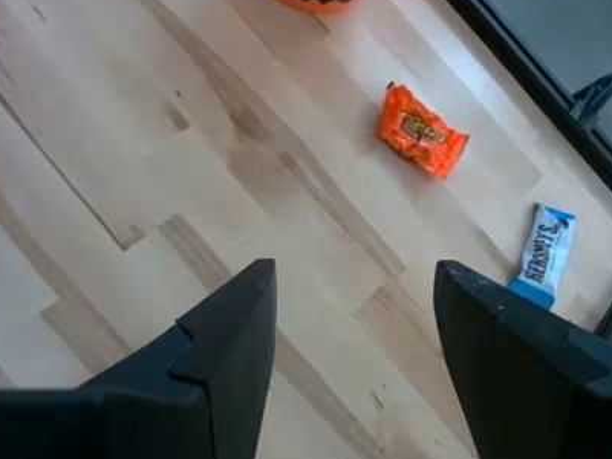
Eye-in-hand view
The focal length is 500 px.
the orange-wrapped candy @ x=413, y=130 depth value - 38.6 cm.
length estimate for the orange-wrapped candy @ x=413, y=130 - 7.1 cm.
